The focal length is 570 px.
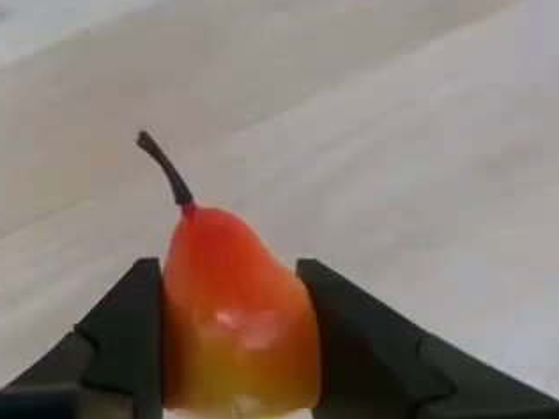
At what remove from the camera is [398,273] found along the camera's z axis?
215mm

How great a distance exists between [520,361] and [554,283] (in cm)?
3.2

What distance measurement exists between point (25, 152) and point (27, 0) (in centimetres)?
4.5

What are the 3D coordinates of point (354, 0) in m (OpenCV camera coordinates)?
(0.024, -0.069, 0.191)

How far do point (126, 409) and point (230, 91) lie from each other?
0.456 ft

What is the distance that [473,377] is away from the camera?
2.70 inches

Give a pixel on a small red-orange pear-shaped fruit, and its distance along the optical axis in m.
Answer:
[239, 320], 0.087 m

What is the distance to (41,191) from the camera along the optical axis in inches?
6.58

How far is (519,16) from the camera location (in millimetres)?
213

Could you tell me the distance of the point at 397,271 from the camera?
21.5 cm

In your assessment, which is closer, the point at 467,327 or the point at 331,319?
the point at 331,319

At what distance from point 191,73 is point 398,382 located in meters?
0.133

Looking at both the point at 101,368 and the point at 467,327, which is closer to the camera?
the point at 101,368

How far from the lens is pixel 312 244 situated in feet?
0.662

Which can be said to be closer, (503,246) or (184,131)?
(184,131)

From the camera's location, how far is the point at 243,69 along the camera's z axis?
0.183 meters

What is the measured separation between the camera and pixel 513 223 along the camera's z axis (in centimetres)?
22.8

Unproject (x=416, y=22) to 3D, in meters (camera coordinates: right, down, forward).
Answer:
(0.045, -0.063, 0.200)
